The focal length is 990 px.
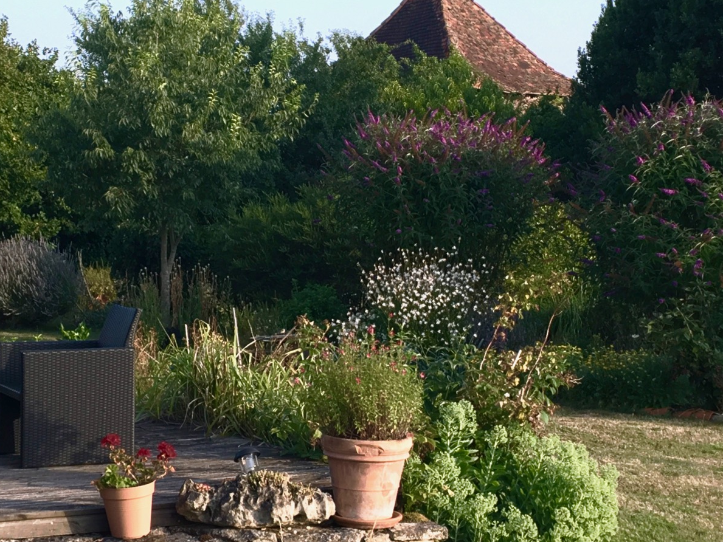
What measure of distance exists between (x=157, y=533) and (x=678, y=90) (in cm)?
1338

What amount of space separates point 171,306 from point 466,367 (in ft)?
29.1

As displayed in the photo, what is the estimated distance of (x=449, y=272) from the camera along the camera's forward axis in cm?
1039

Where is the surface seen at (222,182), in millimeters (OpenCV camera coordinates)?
(-2057, -1307, 14557)

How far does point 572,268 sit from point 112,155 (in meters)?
6.45

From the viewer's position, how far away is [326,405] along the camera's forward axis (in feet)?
15.6

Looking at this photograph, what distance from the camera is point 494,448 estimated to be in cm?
528

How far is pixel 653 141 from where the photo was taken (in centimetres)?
971

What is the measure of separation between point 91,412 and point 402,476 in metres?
1.70

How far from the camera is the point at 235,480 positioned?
4517 mm

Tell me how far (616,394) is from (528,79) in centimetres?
1523

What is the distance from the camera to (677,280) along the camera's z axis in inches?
371

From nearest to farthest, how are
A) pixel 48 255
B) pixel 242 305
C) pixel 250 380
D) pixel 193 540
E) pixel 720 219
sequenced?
pixel 193 540 → pixel 250 380 → pixel 720 219 → pixel 242 305 → pixel 48 255

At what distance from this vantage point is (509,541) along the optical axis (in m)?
4.82

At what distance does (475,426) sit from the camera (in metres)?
5.28

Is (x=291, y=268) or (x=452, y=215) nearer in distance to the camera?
(x=452, y=215)

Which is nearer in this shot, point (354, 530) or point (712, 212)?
point (354, 530)

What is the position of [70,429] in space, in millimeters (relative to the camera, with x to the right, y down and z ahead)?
(-1556, 848, 5276)

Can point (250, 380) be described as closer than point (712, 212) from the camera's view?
Yes

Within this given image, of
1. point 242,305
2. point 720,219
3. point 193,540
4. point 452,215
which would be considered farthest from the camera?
point 242,305

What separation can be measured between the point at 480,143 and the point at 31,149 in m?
9.08

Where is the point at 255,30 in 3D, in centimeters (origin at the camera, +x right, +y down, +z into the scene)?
(-219, -496, 2028)

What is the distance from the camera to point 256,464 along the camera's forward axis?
4693 mm
